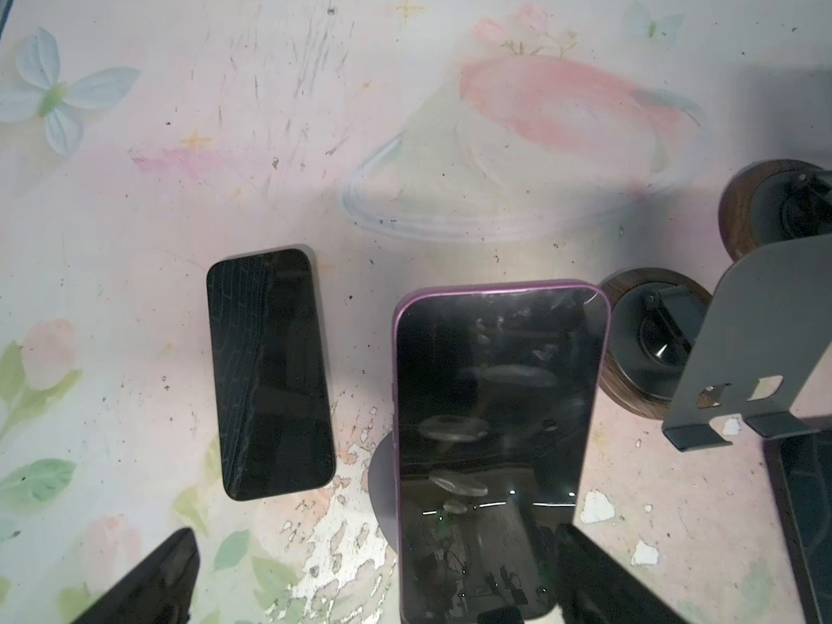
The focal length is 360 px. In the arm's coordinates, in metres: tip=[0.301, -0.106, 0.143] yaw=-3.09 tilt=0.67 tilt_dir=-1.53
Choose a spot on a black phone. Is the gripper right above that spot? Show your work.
Black phone: at (277, 449)
Where the gripper would land: (368, 467)
Error right in the picture ≈ -0.057 m
Error up in the picture ≈ 0.012 m
Picture right, in the arm's axes = (cos(yaw), sin(yaw)) = (cos(-3.09), sin(-3.09)) = (-0.999, -0.052)
Picture up, in the arm's axes = (-sin(yaw), cos(yaw)) = (0.052, -0.999)
Move = error right · picture right + error up · picture up = -0.057 · (-0.999, -0.052) + 0.012 · (0.052, -0.999) = (0.058, -0.009) m
Goal = tip + move = (0.301, -0.106) + (0.058, -0.009) = (0.359, -0.115) m
Distance to move = √(0.058² + (-0.009)²) = 0.059 m
Lined up (within 0.02 m)? 0.059 ≥ 0.02, so no
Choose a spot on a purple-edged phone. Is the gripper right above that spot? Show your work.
Purple-edged phone: at (497, 350)
Where the gripper would land: (368, 467)
Error right in the picture ≈ 0.043 m
Error up in the picture ≈ 0.050 m
Picture right, in the arm's axes = (cos(yaw), sin(yaw)) = (cos(-3.09), sin(-3.09)) = (-0.999, -0.052)
Picture up, in the arm's axes = (-sin(yaw), cos(yaw)) = (0.052, -0.999)
Move = error right · picture right + error up · picture up = 0.043 · (-0.999, -0.052) + 0.050 · (0.052, -0.999) = (-0.040, -0.052) m
Goal = tip + move = (0.301, -0.106) + (-0.040, -0.052) = (0.261, -0.158) m
Distance to move = √((-0.040)² + (-0.052)²) = 0.066 m
Lined up (within 0.02 m)? 0.066 ≥ 0.02, so no
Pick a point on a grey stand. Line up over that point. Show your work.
Grey stand: at (788, 292)
Where the gripper would land: (368, 467)
Error right in the picture ≈ 0.183 m
Error up in the picture ≈ 0.079 m
Picture right, in the arm's axes = (cos(yaw), sin(yaw)) = (cos(-3.09), sin(-3.09)) = (-0.999, -0.052)
Picture up, in the arm's axes = (-sin(yaw), cos(yaw)) = (0.052, -0.999)
Move = error right · picture right + error up · picture up = 0.183 · (-0.999, -0.052) + 0.079 · (0.052, -0.999) = (-0.179, -0.088) m
Goal = tip + move = (0.301, -0.106) + (-0.179, -0.088) = (0.122, -0.194) m
Distance to move = √((-0.179)² + (-0.088)²) = 0.199 m
Lined up already (within 0.02 m)? 0.199 ≥ 0.02, so no
